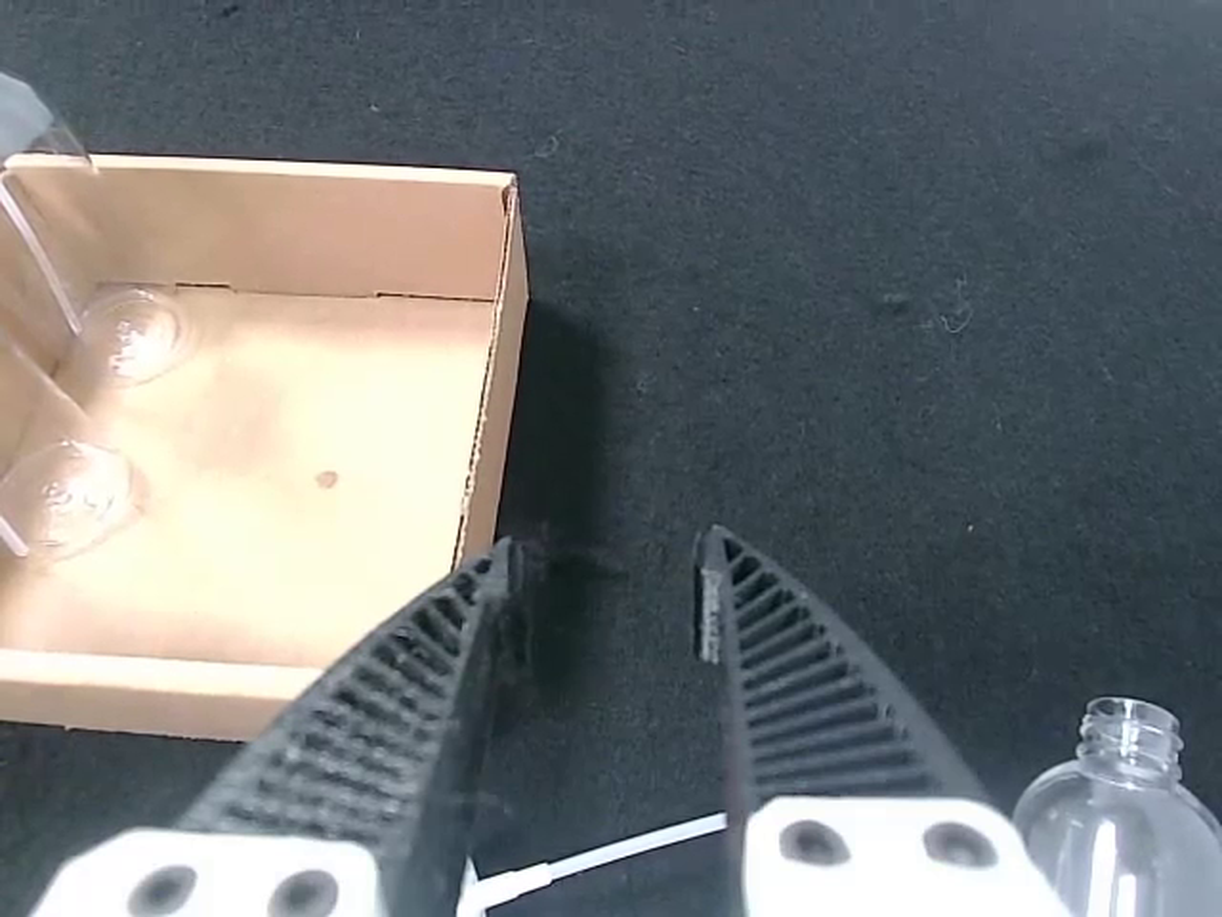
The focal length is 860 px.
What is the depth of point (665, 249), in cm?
29.9
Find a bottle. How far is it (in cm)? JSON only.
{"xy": [1127, 845], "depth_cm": 17.1}
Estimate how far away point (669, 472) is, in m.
0.255
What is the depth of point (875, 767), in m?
0.092
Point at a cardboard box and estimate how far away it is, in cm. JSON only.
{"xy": [319, 453], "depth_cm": 26.0}
